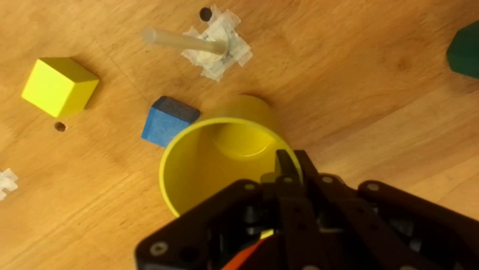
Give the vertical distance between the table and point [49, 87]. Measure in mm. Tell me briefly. Its height is 29 millimetres.
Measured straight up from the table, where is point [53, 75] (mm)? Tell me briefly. It's 28 millimetres up.
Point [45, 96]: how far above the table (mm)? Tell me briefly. Its height is 29 millimetres.
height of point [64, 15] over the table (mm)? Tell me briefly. It's 0 millimetres up.
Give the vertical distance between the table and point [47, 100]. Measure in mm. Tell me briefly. Its height is 29 millimetres.
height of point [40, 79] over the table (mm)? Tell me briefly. Its height is 29 millimetres.
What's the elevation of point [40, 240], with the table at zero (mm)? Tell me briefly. It's 0 millimetres up.
